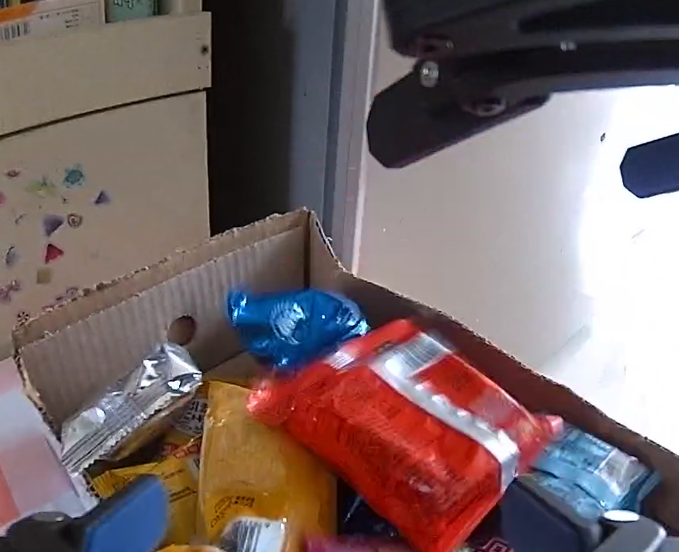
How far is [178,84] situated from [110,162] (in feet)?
0.23

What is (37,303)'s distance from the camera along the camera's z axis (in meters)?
0.39

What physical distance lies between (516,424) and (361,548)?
2.97 inches

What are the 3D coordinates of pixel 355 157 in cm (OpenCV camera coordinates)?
(1.1, -8.2, 40.6)

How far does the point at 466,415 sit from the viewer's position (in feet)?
0.72

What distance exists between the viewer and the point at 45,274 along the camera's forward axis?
381 mm

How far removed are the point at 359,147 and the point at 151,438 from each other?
0.799ft

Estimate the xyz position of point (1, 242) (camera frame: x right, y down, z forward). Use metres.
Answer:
(-0.221, -0.027, 0.348)

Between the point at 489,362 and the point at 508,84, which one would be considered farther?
the point at 489,362

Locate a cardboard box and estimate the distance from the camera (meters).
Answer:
(183, 294), 0.313 meters

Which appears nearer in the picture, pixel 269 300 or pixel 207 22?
pixel 269 300

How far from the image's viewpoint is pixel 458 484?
7.62 inches

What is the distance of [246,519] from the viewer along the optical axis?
0.597ft

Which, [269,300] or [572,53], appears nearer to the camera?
[572,53]

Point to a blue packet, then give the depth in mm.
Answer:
[295,322], 283 mm

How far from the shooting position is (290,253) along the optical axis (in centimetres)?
36.0

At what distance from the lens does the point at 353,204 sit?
1.385 ft

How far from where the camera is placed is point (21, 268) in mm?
366

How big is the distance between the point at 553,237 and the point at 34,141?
1.715 ft

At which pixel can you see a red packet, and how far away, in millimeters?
(407, 438), 208 millimeters
